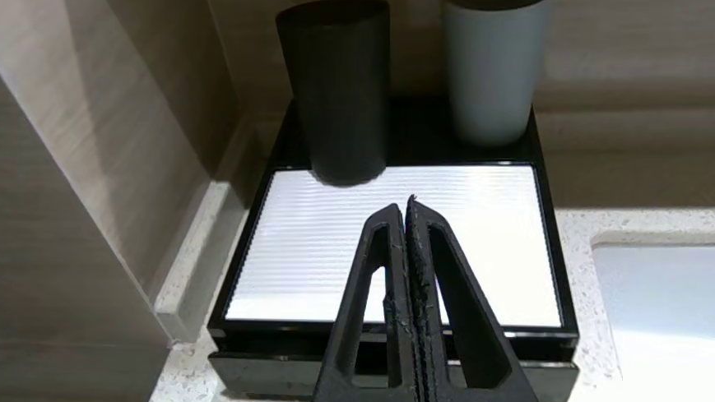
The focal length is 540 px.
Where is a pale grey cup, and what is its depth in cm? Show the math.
Location: (489, 85)
Opposite edges: (447, 57), (542, 57)
Size in pixels = 542 - 447 = 95 px
Real size ≈ 6.4 cm
Depth = focal length × real size / size in pixels = 540 × 6.4 / 95 = 36.4 cm
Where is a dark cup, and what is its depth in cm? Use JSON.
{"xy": [331, 30], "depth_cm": 31.9}
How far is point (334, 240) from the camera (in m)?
0.358
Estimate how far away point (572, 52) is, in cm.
44.2
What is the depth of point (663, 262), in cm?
44.0
